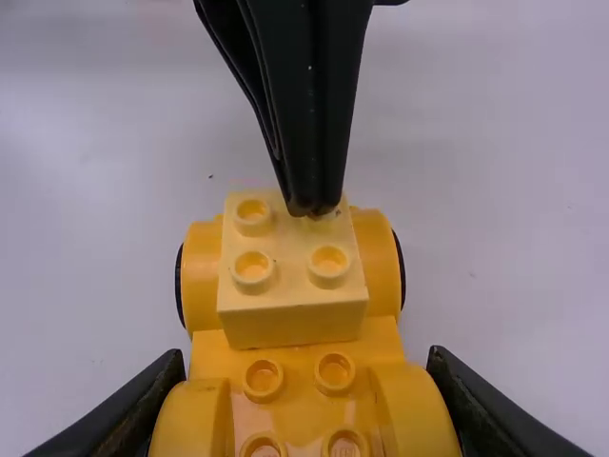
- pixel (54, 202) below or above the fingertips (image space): Above
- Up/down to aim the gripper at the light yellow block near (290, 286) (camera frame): Up
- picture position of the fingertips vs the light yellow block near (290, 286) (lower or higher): Lower
